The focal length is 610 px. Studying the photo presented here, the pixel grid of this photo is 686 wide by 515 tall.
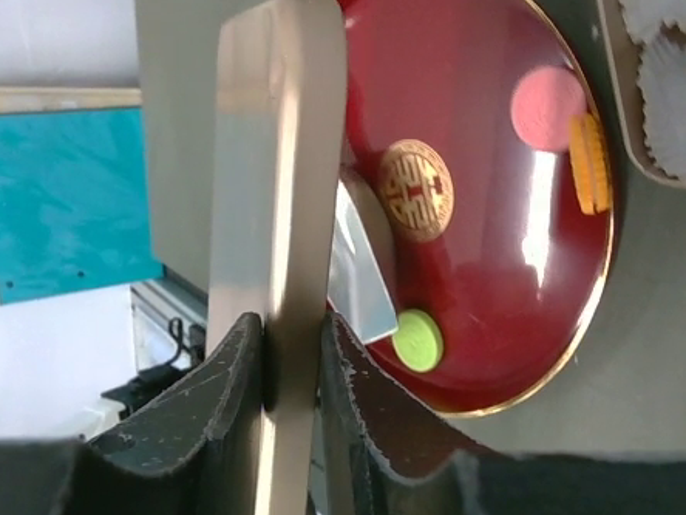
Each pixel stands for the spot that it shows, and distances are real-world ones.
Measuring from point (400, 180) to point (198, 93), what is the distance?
30.5 centimetres

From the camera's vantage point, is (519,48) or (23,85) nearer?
(519,48)

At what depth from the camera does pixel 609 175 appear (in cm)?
29.6

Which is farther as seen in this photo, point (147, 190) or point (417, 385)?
point (147, 190)

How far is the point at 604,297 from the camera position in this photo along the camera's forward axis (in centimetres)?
33.4

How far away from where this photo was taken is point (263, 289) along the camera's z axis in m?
0.138

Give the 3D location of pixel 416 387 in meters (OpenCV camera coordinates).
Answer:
(0.053, 0.095, 0.449)

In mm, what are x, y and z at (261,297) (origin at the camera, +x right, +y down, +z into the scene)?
(-19, 9, 140)

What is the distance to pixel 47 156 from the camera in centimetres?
73.0

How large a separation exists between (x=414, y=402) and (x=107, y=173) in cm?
76.2

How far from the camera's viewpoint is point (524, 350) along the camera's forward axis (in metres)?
0.376

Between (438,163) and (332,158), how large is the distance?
11.16 inches

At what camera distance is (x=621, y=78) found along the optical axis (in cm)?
25.4

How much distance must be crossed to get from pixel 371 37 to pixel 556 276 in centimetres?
20.5

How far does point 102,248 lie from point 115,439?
30.54 inches

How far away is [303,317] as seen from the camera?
13.3 centimetres

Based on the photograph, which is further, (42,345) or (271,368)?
(42,345)

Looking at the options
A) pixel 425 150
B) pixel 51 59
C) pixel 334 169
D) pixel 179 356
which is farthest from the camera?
pixel 51 59

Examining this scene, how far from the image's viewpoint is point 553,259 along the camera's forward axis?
349mm

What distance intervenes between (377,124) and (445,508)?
0.414m

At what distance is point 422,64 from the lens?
39.2cm

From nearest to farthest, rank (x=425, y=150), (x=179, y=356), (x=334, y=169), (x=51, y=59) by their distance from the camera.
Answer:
(x=334, y=169) → (x=425, y=150) → (x=179, y=356) → (x=51, y=59)

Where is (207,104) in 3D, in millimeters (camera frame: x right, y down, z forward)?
(-142, -160, 622)
